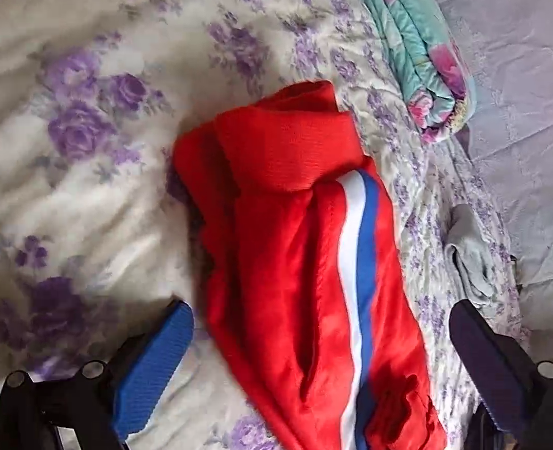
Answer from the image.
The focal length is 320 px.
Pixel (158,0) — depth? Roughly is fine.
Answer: Roughly 4 inches.
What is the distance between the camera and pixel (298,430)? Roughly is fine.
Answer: Roughly 5 inches.
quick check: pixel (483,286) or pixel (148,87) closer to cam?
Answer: Pixel (148,87).
